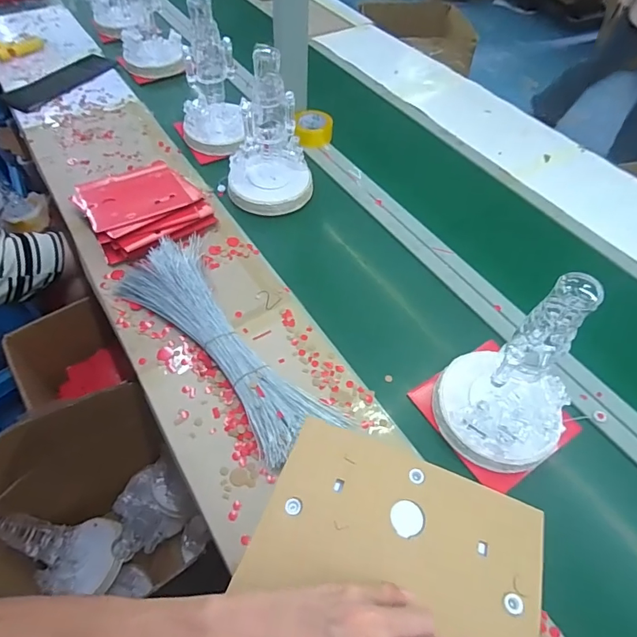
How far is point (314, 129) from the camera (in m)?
1.192
